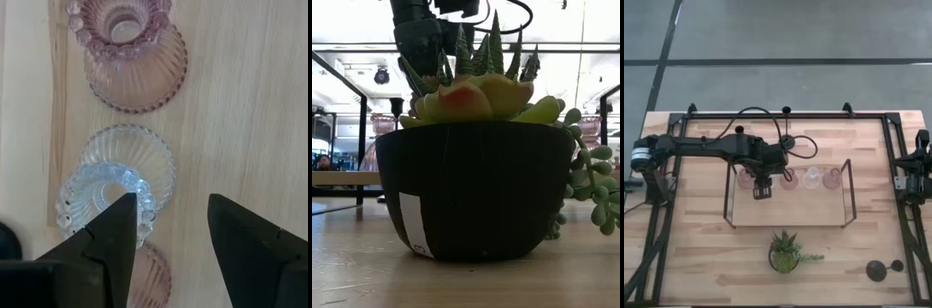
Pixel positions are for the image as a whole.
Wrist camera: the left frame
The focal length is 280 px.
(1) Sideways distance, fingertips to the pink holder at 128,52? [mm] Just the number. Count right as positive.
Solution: -18
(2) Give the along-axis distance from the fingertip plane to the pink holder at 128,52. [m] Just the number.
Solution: 0.015
